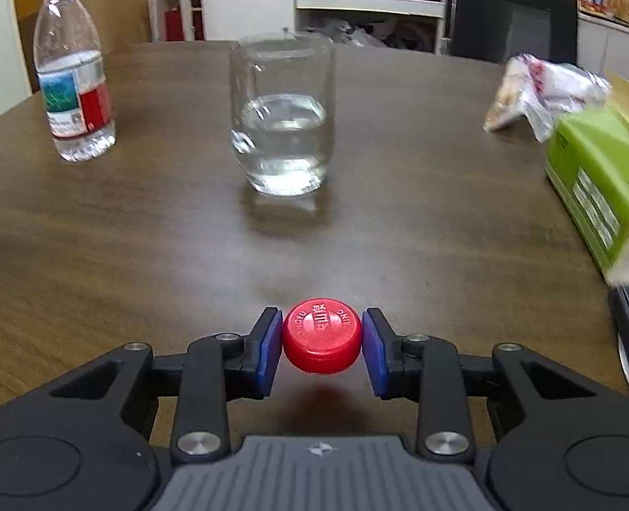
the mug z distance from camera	232 millimeters
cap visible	Y
